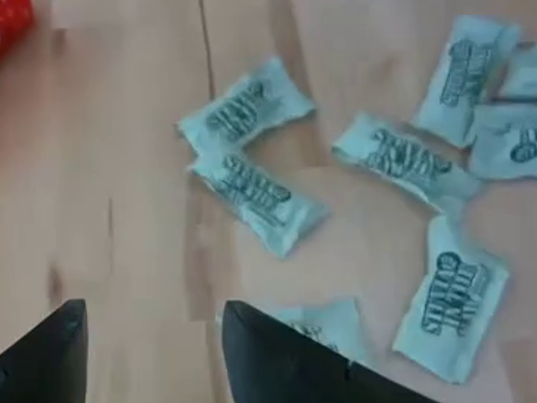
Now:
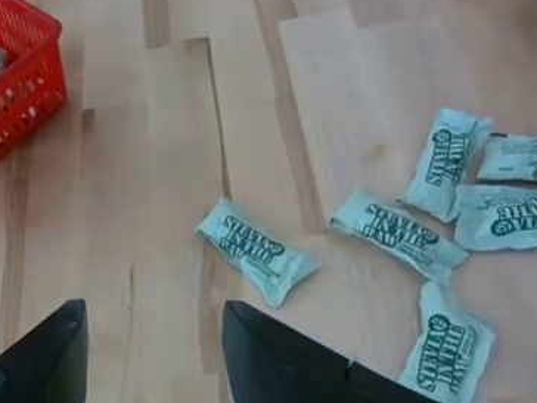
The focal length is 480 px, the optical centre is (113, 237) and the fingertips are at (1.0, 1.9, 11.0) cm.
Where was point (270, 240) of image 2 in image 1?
[275, 184]
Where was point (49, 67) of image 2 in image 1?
out of view
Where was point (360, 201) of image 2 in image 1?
[366, 127]
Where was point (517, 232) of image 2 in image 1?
out of view
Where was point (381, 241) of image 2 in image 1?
[387, 171]
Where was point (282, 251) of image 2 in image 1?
[288, 197]
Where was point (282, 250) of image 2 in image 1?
[288, 195]
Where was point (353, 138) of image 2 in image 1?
[359, 51]
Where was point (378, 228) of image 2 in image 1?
[384, 157]
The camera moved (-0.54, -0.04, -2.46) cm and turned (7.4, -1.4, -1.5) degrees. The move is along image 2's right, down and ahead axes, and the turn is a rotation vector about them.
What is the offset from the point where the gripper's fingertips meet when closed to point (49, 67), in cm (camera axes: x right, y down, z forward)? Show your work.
In image 1: out of view, so can't triangulate
Estimated depth ≈ 28.5 cm
Right of the camera = (x - centre x) × depth / focal length = (49 - 113) × 28.5 / 480 = -3.8 cm
Down from the camera = (y - centre y) × depth / focal length = (67 - 237) × 28.5 / 480 = -10.1 cm
Offset = (right, down, depth) - fingertips = (-3.8, -10.1, 28.5) - (1.0, 1.9, 11.0) = (-4.8, -12.0, 17.5) cm
Between the fingers? no
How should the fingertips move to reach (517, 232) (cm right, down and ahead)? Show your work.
In image 1: out of view, so can't triangulate
Estimated depth ≈ 20.5 cm
Right of the camera ≈ 17.5 cm
Down from the camera ≈ -0.2 cm
Offset = (right, down, depth) - fingertips = (17.5, -0.2, 20.5) - (1.0, 1.9, 11.0) = (16.5, -2.1, 9.5) cm
Between the fingers? no
